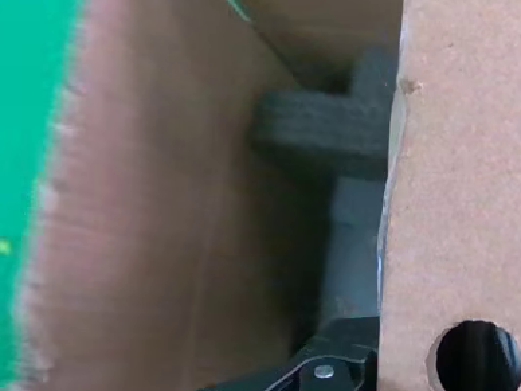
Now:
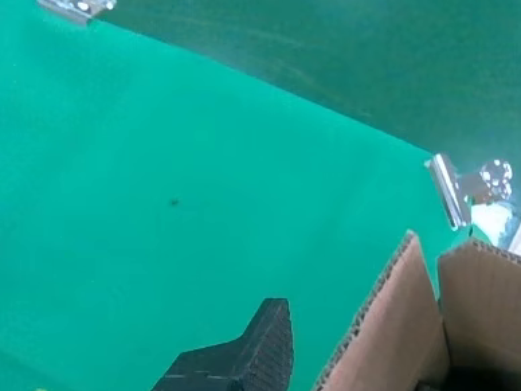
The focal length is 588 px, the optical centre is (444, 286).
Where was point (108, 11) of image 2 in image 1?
out of view
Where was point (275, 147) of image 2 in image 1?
out of view
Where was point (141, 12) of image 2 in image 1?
out of view
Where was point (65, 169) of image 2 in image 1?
out of view
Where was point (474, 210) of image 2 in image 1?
out of view
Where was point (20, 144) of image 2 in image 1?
out of view
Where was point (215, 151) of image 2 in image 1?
out of view
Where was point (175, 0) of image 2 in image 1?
out of view
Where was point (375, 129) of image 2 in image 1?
out of view
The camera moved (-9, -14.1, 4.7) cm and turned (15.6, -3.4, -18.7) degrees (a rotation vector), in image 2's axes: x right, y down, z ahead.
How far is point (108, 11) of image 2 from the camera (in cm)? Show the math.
In image 1: out of view, so can't triangulate
Estimated depth ≈ 64.1 cm
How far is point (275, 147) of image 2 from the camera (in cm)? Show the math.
In image 1: out of view, so can't triangulate
Estimated depth ≈ 56.1 cm
